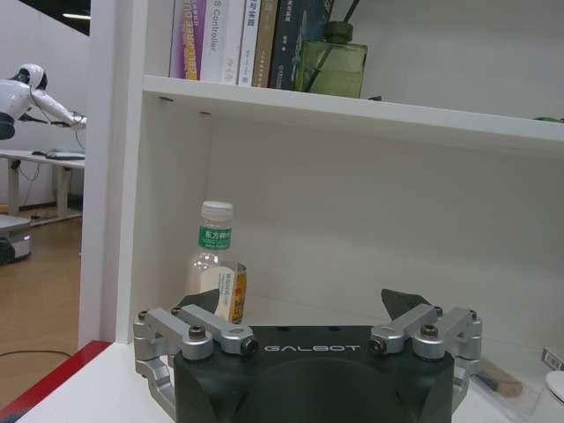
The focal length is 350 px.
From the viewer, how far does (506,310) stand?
61.3 centimetres

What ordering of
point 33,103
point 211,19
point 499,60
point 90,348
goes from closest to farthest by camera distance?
point 211,19 → point 499,60 → point 90,348 → point 33,103

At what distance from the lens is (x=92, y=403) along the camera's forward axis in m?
0.355

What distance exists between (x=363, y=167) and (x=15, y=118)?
272.4cm

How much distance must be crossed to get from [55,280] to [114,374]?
2299 millimetres

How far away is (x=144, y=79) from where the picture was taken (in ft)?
1.318

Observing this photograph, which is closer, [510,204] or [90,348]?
[510,204]

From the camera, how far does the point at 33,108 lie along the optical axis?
2.724 m

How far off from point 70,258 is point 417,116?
2953 millimetres

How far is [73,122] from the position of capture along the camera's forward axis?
252.3cm

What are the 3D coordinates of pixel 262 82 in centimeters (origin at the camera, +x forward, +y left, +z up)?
(43.2, 2.6, 16.7)

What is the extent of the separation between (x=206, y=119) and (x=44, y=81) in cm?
271.2

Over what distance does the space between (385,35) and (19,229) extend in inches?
113.16

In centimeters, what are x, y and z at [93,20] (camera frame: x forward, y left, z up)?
(64.0, 35.2, 36.4)

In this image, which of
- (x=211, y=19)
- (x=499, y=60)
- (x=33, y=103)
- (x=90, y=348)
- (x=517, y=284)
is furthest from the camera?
(x=33, y=103)

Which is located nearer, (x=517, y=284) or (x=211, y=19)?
(x=211, y=19)

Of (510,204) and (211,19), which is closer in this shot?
(211,19)

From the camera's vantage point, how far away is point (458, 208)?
59.9 centimetres

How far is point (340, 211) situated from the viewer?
0.629 m

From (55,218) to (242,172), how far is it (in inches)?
144.59

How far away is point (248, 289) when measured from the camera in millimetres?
679

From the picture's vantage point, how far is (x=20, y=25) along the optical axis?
347.7 centimetres

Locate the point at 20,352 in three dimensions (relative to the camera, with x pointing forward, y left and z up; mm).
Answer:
(1557, 1184, -613)
